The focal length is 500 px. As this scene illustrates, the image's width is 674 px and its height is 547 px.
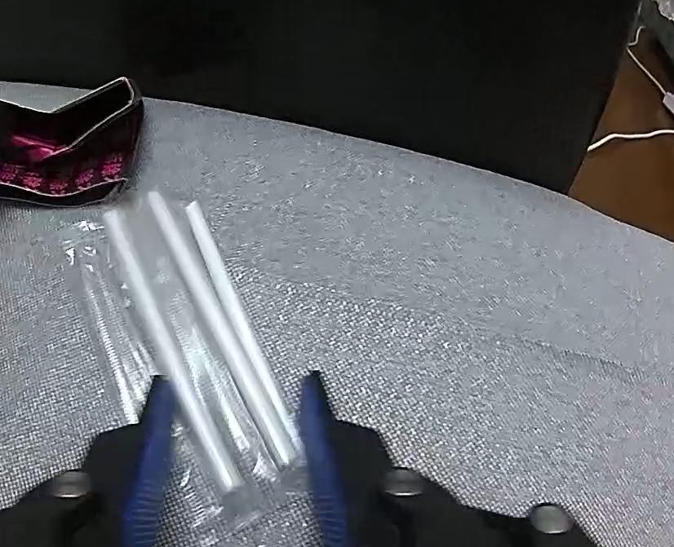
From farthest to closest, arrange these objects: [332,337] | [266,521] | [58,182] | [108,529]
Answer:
[58,182]
[332,337]
[266,521]
[108,529]

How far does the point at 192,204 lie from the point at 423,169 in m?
0.09

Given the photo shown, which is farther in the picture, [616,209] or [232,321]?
[616,209]

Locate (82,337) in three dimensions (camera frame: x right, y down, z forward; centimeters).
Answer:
(-7.4, 1.9, 13.2)

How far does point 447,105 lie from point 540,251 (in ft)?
0.20

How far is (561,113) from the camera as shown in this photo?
16.5 centimetres

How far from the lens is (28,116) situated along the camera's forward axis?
0.508ft

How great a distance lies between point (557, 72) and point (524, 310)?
3.22 inches

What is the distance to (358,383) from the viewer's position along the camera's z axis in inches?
5.24

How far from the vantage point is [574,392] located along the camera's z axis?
13.6 centimetres

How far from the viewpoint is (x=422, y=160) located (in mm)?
191

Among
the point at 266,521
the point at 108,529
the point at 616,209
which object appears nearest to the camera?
the point at 108,529

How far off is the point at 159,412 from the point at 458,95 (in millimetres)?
145

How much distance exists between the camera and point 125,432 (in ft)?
0.31

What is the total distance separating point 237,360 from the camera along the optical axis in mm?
133

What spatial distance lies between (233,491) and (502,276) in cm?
10.5

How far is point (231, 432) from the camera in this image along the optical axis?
121 mm

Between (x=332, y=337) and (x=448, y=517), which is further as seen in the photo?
(x=332, y=337)

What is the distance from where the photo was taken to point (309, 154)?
188 millimetres

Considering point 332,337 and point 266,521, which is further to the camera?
point 332,337

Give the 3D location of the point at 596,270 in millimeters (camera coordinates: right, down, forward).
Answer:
(96, -1, 167)

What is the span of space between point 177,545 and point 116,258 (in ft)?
0.30

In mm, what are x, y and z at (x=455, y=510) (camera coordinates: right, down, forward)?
(22, 40, 78)
